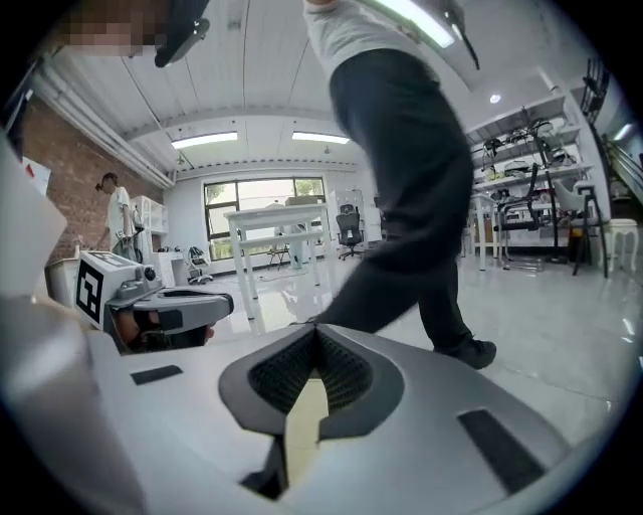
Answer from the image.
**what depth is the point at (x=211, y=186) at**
about 361.3 centimeters

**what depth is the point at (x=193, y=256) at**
about 267.7 centimeters

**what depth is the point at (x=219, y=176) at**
about 348.7 centimeters

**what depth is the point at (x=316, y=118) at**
about 219.1 centimeters

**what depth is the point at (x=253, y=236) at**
about 403.0 centimeters

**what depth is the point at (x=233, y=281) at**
about 262.8 centimeters

